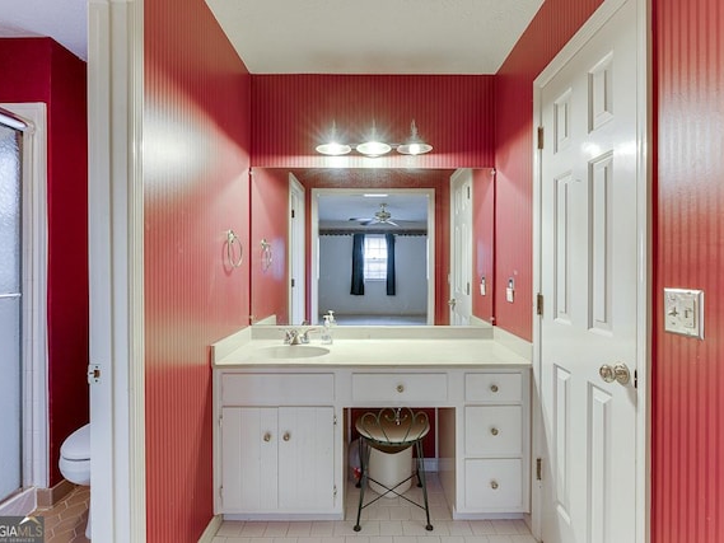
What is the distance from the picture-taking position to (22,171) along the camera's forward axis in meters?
2.19

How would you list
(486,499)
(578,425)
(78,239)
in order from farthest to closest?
(78,239) > (486,499) > (578,425)

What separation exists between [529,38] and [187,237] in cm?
178

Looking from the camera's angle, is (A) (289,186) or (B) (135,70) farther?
(A) (289,186)

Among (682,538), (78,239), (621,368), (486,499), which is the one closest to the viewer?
(682,538)

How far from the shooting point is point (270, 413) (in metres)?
1.96

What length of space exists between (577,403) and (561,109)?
3.70 feet

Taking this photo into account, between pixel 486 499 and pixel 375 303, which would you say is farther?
pixel 375 303

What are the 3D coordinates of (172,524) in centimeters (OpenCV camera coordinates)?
(-71, 94, 160)

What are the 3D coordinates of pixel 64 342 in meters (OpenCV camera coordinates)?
(-1.60, 0.38, 2.31)

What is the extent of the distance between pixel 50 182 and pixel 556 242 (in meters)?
2.48

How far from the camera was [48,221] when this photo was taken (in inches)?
87.4

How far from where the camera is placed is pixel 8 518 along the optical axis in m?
2.02

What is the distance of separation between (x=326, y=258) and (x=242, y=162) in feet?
2.41

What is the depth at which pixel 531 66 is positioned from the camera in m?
1.95

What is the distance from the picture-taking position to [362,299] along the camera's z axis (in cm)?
258

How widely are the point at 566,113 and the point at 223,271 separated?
1656mm

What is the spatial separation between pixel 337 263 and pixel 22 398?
1777 mm

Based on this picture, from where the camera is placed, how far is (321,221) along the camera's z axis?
261 centimetres

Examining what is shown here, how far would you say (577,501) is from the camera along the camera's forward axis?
1.52 meters

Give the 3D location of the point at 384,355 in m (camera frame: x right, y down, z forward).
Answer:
(0.12, 0.42, 2.13)

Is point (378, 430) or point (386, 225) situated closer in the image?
point (378, 430)

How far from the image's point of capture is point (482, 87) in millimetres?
2473
